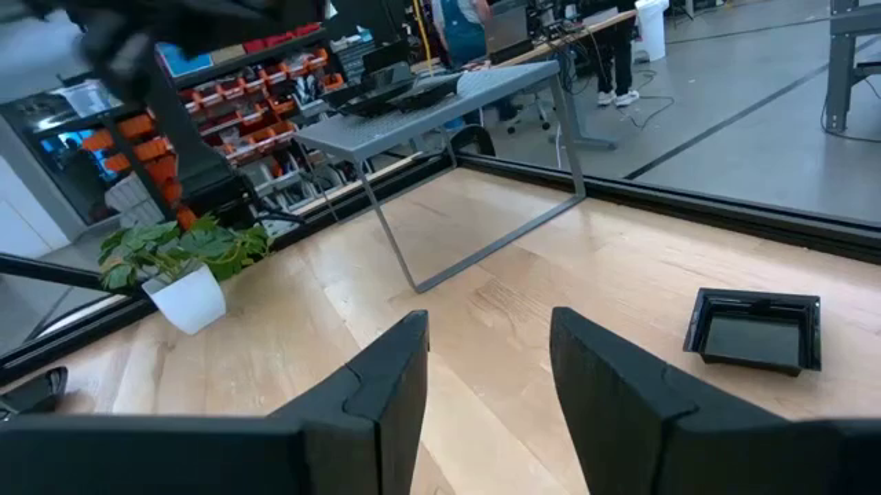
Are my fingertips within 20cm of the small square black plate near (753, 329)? No
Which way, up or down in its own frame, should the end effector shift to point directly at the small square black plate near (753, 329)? Down
